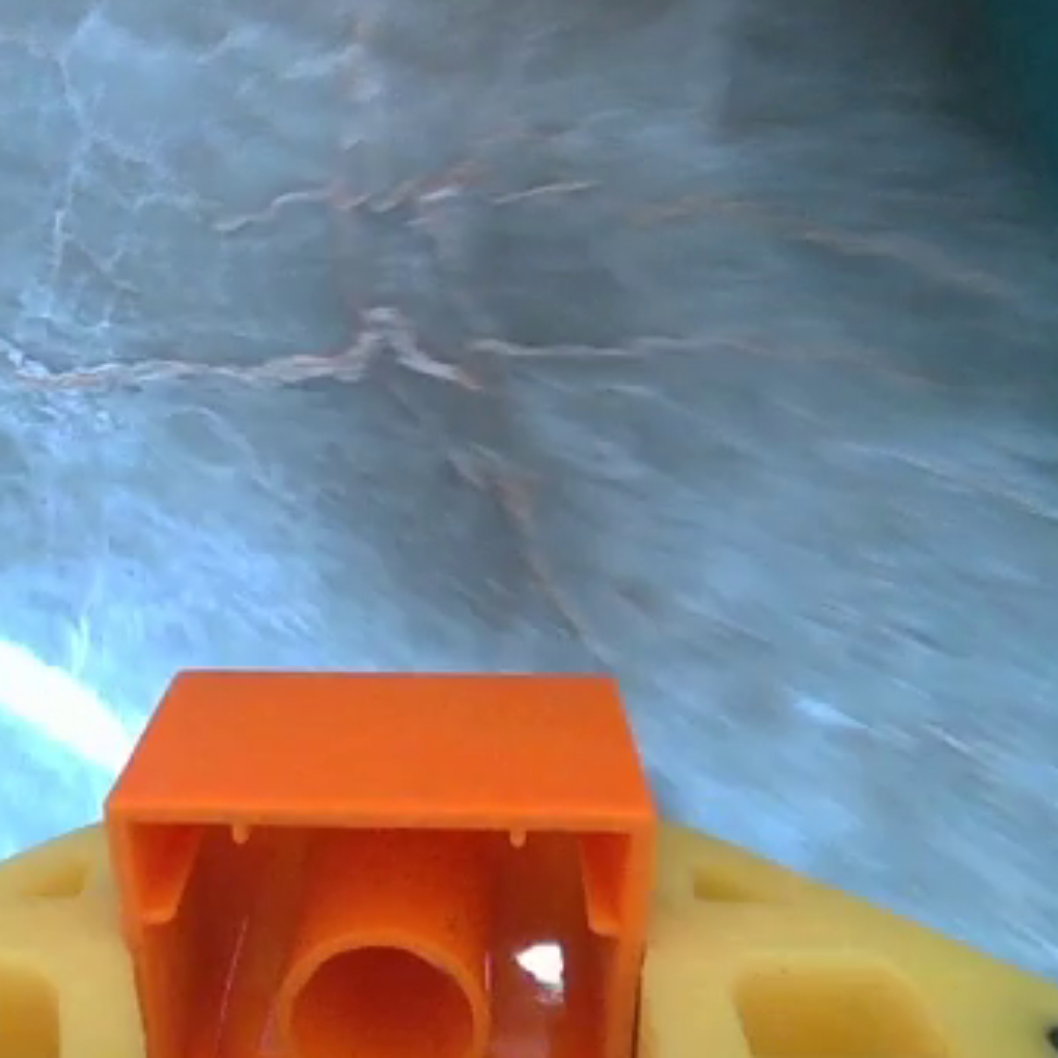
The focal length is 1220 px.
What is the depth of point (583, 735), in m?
0.077
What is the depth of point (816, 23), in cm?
12.8
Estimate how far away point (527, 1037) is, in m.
0.078
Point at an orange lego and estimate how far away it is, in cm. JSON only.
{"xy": [384, 875], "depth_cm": 7.4}
